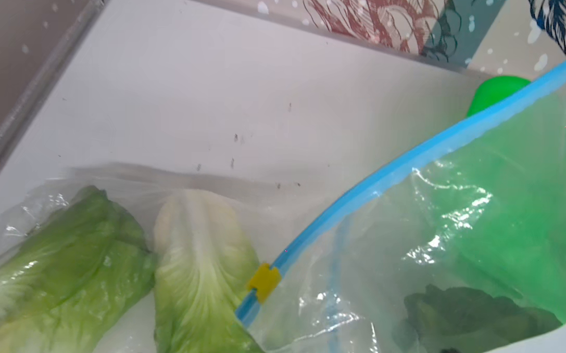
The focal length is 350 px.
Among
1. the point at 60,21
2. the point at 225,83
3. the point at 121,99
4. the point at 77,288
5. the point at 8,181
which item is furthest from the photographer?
the point at 60,21

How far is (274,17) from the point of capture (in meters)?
0.598

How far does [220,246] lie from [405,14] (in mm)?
473

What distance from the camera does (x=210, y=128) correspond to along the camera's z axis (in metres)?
0.453

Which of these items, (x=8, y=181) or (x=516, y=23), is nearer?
(x=8, y=181)

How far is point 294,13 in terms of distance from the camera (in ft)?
1.932

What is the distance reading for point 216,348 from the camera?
0.825 feet

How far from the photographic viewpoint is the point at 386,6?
1.828ft

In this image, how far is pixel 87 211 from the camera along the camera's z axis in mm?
296

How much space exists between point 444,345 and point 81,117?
1.459 feet

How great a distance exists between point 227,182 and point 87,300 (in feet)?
0.626

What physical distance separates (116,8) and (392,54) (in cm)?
45.2

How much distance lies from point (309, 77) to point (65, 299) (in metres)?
0.393

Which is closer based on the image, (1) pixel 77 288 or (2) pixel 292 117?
(1) pixel 77 288

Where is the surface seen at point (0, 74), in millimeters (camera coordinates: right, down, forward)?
(-354, -121, 443)

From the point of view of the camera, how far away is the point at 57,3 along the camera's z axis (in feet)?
1.676

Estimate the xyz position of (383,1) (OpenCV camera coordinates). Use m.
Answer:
(0.161, -0.263, 0.552)

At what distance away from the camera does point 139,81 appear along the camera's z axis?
1.536 ft

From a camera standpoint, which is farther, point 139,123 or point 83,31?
point 83,31

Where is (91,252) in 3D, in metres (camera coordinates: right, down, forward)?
(-0.149, 0.055, 0.278)

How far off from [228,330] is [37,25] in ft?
1.573

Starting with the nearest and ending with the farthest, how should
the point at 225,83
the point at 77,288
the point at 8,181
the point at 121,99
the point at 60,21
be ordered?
the point at 77,288 → the point at 8,181 → the point at 121,99 → the point at 225,83 → the point at 60,21

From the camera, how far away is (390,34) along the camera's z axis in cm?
59.0
